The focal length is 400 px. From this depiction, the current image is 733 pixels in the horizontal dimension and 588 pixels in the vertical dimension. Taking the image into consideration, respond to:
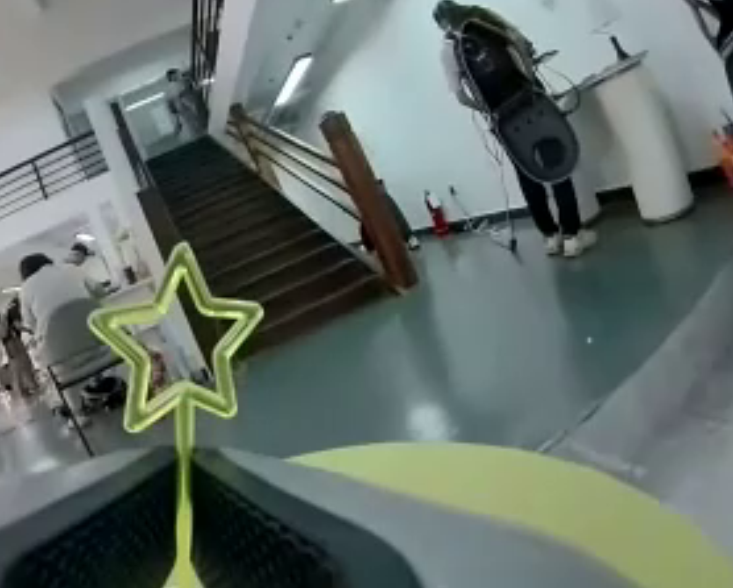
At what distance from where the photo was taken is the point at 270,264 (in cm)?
306.3

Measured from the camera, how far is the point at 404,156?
13.856 ft

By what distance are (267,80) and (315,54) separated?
671 millimetres

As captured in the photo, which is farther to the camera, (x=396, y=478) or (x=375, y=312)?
(x=375, y=312)

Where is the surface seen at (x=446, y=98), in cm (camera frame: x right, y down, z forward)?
(75.9, -159.5, 332.5)

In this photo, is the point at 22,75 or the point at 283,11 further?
the point at 22,75

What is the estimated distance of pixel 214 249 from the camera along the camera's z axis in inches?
128.87

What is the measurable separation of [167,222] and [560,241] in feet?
7.359

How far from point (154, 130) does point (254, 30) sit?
462.1 centimetres

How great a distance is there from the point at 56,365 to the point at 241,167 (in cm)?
356.7

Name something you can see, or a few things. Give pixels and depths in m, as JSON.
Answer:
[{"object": "thin yellow-green star stick", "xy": [177, 338], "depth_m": 2.361}]

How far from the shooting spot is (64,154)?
5.015m

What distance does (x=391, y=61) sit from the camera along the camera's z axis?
11.737ft

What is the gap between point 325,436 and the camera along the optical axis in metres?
1.423

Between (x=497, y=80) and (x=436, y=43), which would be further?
(x=436, y=43)

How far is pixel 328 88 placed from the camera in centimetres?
464.7

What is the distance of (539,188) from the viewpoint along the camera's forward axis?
7.404ft

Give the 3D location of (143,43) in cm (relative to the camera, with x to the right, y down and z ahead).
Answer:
(-349.5, -441.3, 530.6)
